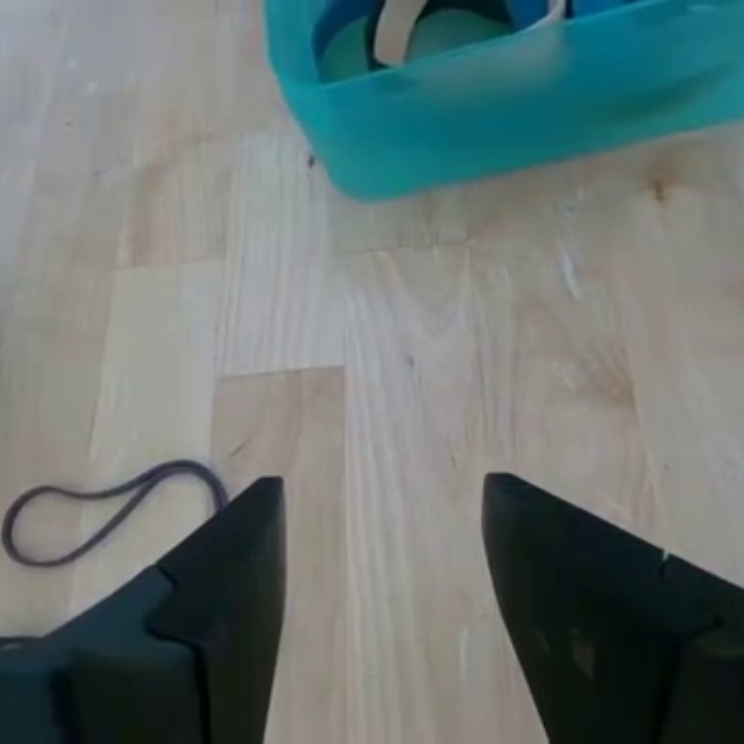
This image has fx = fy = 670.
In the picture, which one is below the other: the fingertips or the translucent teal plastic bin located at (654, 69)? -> In the picture, the fingertips are below the translucent teal plastic bin located at (654, 69).
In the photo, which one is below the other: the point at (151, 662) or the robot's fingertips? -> The point at (151, 662) appears below the robot's fingertips in the photo.
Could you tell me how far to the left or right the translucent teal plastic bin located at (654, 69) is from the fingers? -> The off-center distance of the translucent teal plastic bin located at (654, 69) from the gripper centerline is 99 mm to the right.
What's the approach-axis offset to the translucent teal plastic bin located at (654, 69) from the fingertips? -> The along-axis distance from the fingertips to the translucent teal plastic bin located at (654, 69) works out to 141 mm.
